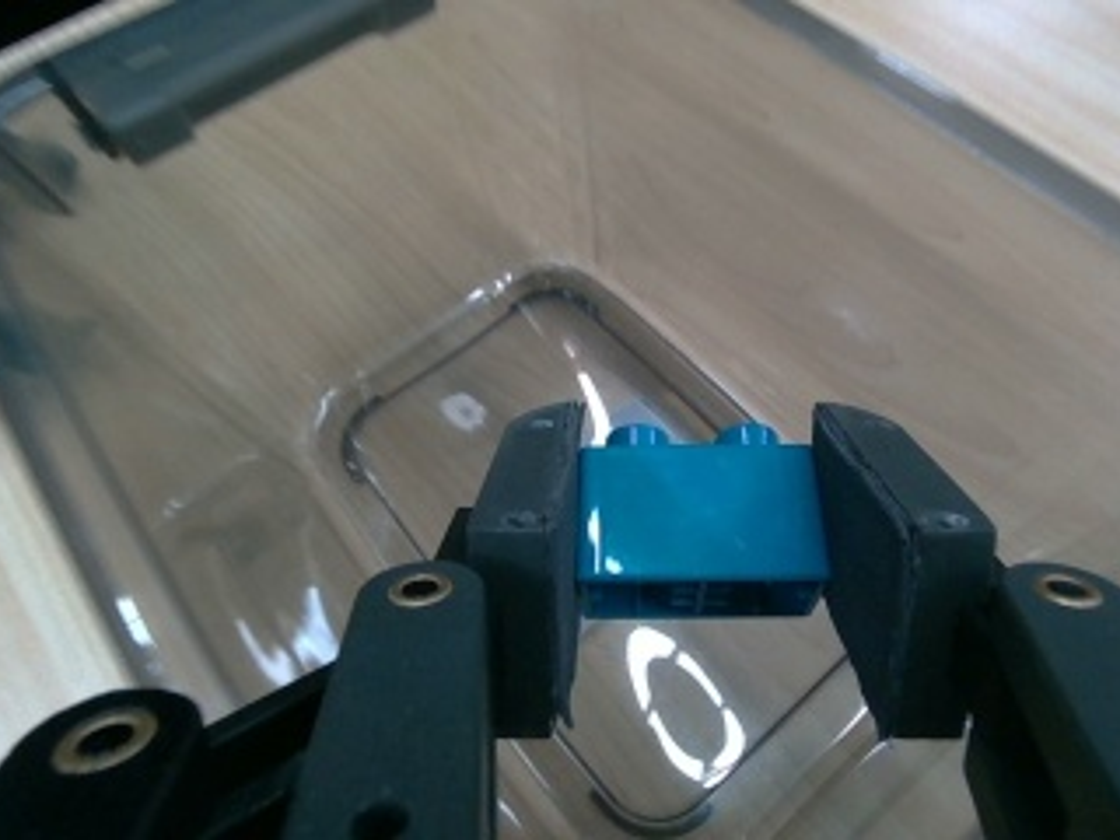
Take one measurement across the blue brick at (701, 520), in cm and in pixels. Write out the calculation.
Real span ≈ 2.3 cm
Opposite edges: (698, 444), (705, 616)
Span in the image = sqrt((705 - 698)^2 + (616 - 444)^2) = 172 px
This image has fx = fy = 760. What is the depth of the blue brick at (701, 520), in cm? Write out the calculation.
Depth = focal length * real span / span in the image = 760 * 2.3 / 172 = 10.2 cm
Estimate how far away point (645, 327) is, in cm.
27.5
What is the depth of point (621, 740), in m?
0.21
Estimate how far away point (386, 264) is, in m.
0.30
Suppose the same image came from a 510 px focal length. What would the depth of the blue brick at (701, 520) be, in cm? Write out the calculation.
Depth = focal length * real span / span in the image = 510 * 2.3 / 172 = 6.8 cm
